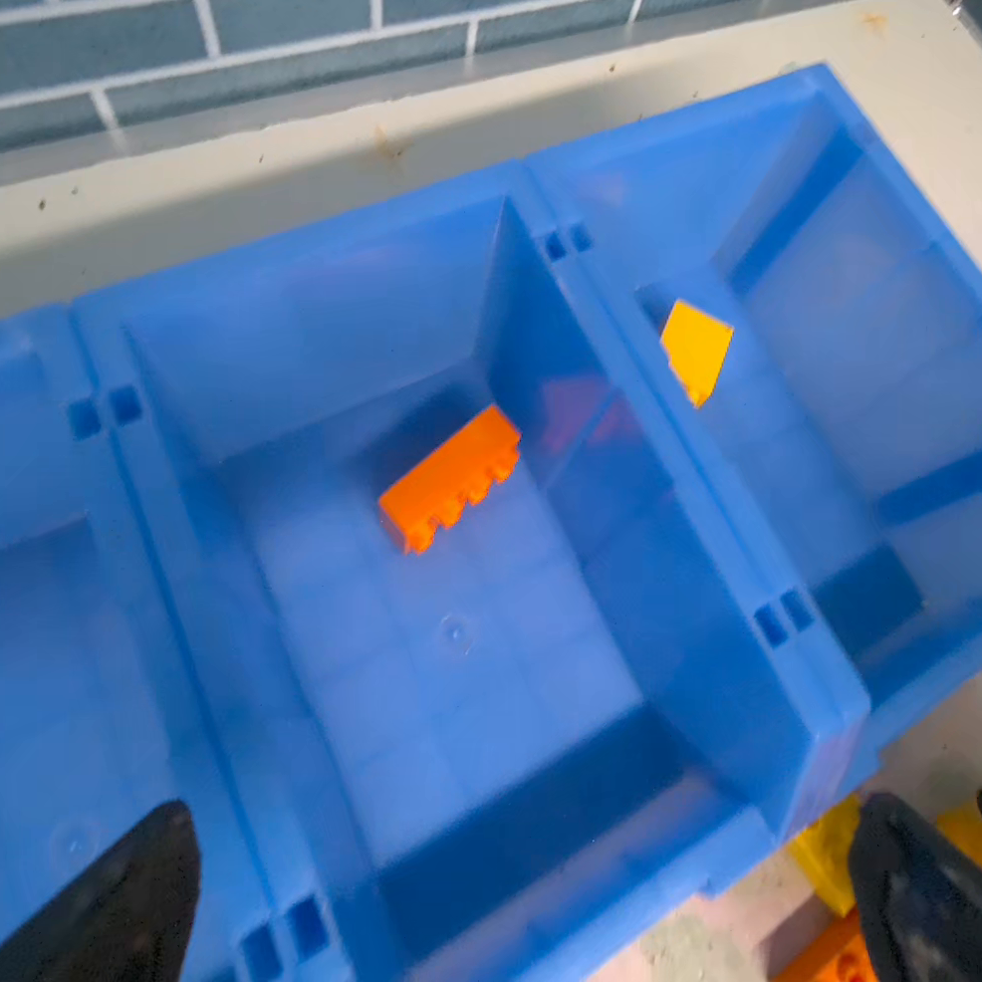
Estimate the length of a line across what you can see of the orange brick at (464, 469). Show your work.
Actual size ≈ 6.3 cm
Opposite edges: (395, 530), (514, 426)
Size in the image = √((514 − 395)² + (530 − 426)²) = 158 px
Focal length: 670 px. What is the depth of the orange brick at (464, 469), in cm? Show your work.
Depth = focal length × actual size / size in the image = 670 × 6.3 / 158 = 26.7 cm
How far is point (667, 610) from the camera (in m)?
0.238
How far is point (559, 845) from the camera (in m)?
0.264
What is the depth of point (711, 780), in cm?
25.7
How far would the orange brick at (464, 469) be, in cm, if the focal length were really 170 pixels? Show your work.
Depth = focal length × actual size / size in the image = 170 × 6.3 / 158 = 6.8 cm
